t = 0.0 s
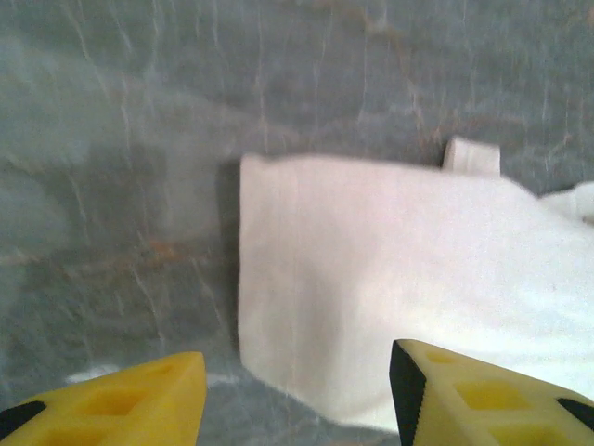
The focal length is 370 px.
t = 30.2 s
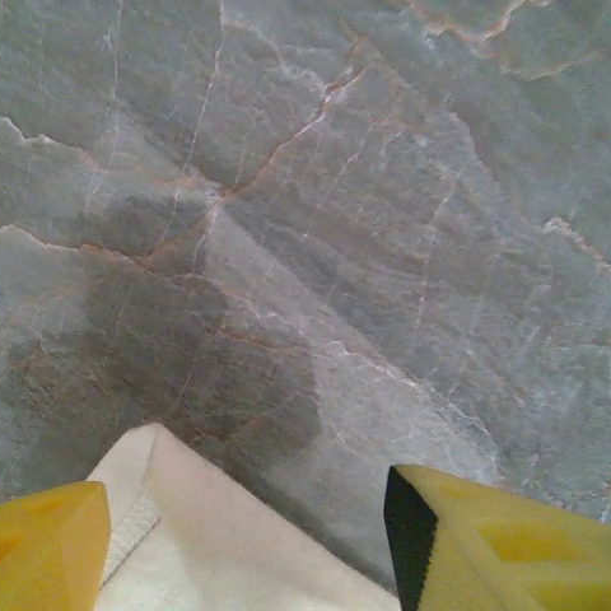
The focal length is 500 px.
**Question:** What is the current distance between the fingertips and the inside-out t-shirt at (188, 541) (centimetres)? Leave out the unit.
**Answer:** 3.9

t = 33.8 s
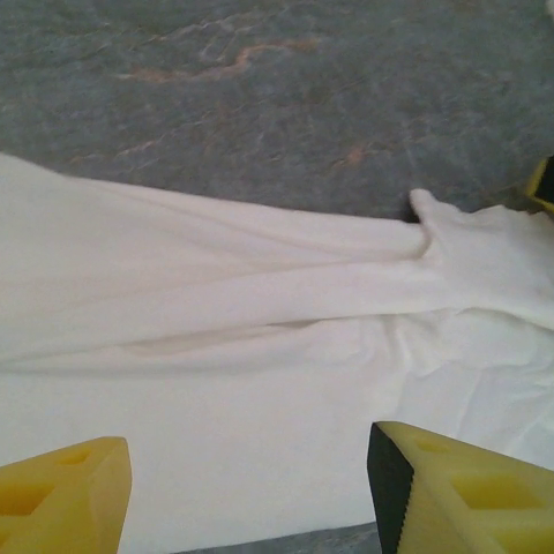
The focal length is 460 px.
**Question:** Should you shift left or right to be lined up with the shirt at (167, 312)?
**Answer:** left

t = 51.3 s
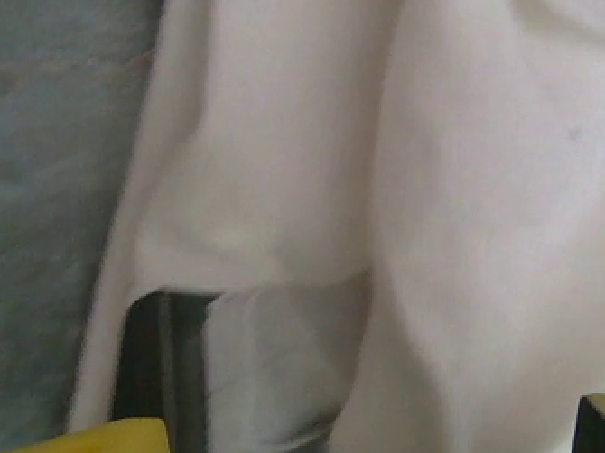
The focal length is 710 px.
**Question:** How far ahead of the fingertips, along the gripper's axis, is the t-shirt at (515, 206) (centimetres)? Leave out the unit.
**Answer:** 3.4

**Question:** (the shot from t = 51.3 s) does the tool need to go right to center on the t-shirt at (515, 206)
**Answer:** yes

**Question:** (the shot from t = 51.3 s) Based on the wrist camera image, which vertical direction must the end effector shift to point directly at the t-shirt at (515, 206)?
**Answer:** up

